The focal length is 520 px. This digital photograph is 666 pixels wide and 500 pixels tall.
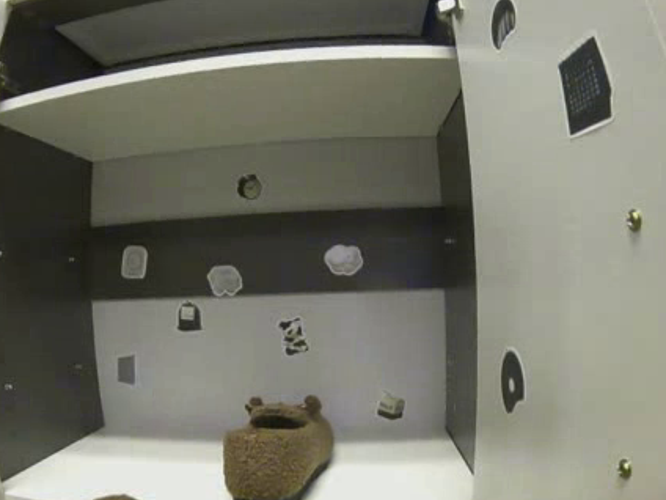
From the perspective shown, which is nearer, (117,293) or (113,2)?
(113,2)

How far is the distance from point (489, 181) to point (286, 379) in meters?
0.44

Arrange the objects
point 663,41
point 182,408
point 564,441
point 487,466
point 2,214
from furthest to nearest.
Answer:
point 182,408 → point 2,214 → point 487,466 → point 564,441 → point 663,41

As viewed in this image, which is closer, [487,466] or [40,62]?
[487,466]

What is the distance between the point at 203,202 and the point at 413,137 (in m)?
0.31

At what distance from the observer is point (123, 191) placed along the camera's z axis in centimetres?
70.3

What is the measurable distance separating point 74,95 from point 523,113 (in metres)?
0.44

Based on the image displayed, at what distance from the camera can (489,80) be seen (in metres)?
0.33

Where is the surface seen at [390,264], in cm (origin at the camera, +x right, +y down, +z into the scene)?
(7.6, 2.2, 66.6)

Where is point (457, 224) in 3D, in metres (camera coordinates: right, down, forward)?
(0.144, -0.036, 0.568)

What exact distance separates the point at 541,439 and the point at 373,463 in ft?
1.07

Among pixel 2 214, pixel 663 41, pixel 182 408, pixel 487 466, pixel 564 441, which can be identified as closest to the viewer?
pixel 663 41

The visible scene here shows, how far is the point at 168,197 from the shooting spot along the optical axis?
2.289 ft

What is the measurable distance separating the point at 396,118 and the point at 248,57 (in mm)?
227

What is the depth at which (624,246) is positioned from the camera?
0.549 ft

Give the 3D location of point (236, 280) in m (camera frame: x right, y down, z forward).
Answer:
(-0.132, 0.046, 0.675)

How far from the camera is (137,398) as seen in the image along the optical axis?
0.66 m

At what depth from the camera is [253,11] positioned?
24.21 inches

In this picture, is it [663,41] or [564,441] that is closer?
[663,41]

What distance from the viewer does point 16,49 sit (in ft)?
1.63

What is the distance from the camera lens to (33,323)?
21.08 inches

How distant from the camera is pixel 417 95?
0.53 metres

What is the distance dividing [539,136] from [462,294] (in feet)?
1.06
